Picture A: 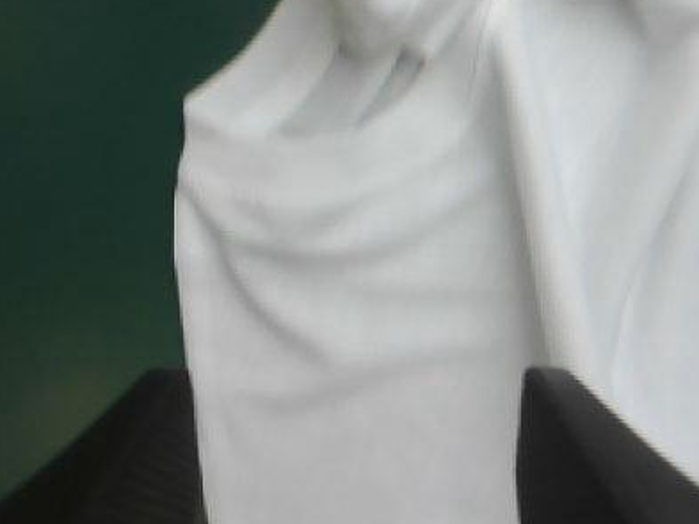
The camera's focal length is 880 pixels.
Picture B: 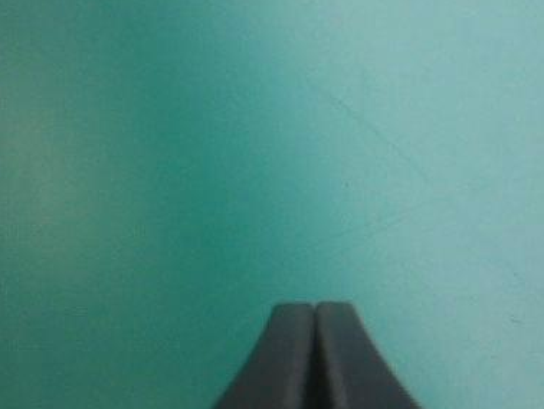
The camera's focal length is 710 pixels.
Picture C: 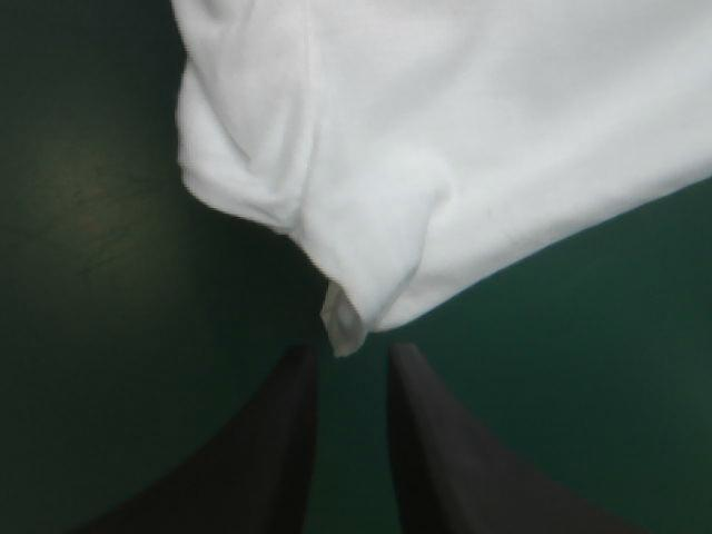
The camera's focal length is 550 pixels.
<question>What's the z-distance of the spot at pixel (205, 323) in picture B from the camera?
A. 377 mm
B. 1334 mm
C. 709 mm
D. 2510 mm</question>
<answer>A</answer>
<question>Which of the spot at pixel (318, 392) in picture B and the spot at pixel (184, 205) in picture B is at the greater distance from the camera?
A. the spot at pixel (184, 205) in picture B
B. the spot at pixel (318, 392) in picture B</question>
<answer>A</answer>
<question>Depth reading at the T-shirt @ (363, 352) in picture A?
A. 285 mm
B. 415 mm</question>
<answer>A</answer>
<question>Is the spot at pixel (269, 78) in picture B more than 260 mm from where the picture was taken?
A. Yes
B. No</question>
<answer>A</answer>
